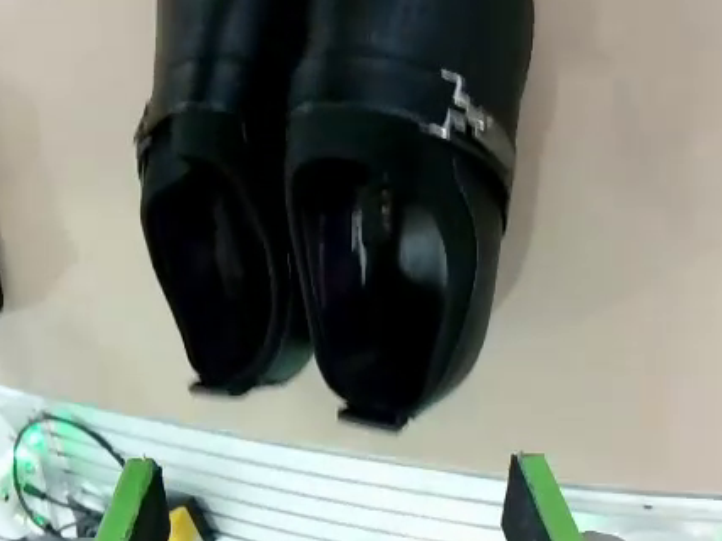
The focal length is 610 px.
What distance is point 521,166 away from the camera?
0.27 meters

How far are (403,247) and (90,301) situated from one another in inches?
10.07

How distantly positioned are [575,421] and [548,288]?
0.08 meters

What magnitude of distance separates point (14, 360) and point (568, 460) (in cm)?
42.5

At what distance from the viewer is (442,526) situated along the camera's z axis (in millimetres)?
532

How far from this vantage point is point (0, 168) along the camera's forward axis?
1.240 ft

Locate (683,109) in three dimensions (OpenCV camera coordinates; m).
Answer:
(0.142, -0.072, 0.237)

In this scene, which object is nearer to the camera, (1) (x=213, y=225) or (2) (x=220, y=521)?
(1) (x=213, y=225)

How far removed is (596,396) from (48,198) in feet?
1.18

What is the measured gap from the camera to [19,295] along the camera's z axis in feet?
1.36

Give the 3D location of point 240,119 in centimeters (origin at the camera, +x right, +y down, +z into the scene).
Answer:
(-4.2, -5.5, 21.2)

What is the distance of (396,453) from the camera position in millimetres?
349

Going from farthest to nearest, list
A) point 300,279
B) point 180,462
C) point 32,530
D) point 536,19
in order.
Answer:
point 32,530 → point 180,462 → point 536,19 → point 300,279

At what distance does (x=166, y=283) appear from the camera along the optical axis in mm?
254

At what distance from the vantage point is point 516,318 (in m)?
0.30

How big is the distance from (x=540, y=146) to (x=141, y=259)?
0.796 ft

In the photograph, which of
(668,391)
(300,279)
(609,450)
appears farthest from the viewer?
(609,450)

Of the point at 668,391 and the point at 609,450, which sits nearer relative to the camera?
the point at 668,391

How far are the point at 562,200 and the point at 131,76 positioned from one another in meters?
0.24

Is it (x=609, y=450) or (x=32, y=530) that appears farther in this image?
(x=32, y=530)

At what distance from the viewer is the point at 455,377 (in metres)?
0.24

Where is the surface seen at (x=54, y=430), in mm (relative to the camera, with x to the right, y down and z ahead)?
(-385, 199, 687)

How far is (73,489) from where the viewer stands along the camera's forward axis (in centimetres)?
71.3
